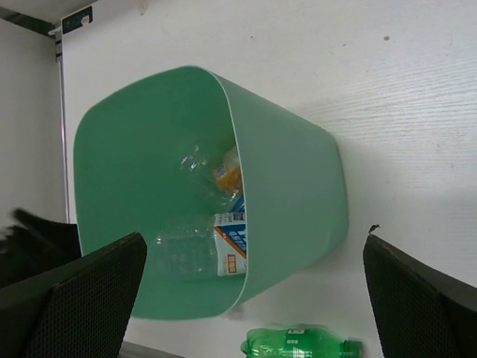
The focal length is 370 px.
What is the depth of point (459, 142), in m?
0.420
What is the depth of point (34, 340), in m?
0.080
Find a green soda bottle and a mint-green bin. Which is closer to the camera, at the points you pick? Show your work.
Green soda bottle: at (292, 352), depth ~ 47.6 cm
Mint-green bin: at (134, 138), depth ~ 39.6 cm
Comparison: 39.6 < 47.6
Closer: mint-green bin
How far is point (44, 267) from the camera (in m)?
0.407
